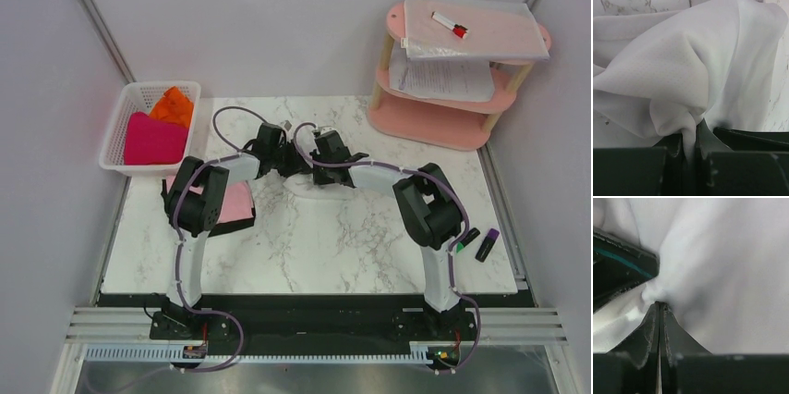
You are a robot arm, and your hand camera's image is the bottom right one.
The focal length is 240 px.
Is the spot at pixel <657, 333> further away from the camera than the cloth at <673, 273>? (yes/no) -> No.
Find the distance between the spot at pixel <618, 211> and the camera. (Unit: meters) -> Approximately 0.140 m.
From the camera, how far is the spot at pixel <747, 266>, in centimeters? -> Depth: 14.7 cm.
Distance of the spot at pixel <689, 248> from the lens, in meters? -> 0.143 m from the camera.
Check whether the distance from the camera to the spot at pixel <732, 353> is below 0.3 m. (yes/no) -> Yes.
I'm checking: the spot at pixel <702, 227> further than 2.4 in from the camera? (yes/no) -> Yes.
